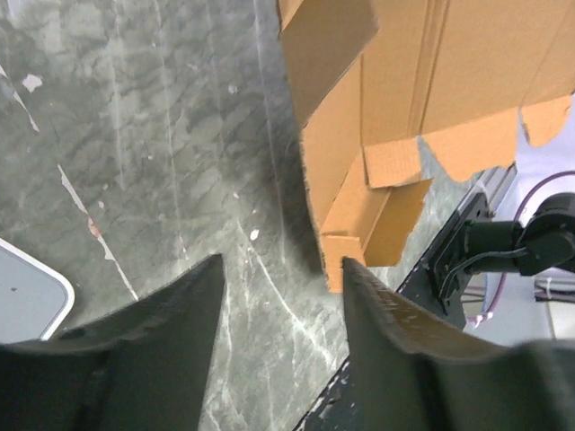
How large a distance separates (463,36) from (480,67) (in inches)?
1.28

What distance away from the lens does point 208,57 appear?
0.789ft

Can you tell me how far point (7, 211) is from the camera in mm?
164

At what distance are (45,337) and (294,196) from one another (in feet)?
0.581

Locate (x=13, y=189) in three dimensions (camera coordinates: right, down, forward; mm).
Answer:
(-116, -11, 166)

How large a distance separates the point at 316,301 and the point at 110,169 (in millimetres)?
172

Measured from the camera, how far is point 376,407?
0.078 meters

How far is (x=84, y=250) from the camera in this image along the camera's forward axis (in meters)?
0.184

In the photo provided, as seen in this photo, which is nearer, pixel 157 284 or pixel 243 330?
pixel 157 284

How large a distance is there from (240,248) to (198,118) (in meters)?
0.084

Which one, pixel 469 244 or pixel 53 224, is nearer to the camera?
pixel 53 224

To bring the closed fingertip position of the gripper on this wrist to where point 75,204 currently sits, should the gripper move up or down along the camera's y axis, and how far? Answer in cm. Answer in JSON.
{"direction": "up", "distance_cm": 2.4}

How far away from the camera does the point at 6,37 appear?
0.169 metres

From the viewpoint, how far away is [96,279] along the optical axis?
0.613 ft

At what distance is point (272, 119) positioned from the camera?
275 millimetres

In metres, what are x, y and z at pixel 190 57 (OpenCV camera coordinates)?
(-0.058, -0.094, 0.232)

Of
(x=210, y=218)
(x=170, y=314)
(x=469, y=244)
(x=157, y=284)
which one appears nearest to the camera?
(x=170, y=314)

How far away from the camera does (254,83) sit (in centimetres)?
26.6

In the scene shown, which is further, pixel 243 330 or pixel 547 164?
pixel 547 164

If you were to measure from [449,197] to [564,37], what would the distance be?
0.240 metres

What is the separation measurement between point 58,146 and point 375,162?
0.235 metres

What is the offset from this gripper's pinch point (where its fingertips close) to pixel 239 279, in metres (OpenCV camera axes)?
(-0.028, 0.022, 0.096)

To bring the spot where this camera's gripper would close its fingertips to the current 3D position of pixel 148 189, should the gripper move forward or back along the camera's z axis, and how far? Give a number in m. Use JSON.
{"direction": "forward", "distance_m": 0.059}

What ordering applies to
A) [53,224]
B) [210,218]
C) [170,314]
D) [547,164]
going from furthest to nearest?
[547,164]
[210,218]
[53,224]
[170,314]

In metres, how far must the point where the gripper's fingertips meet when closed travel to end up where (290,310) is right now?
0.134

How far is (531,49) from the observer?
0.860 ft

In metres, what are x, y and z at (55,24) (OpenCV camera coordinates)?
(-0.108, -0.089, 0.182)
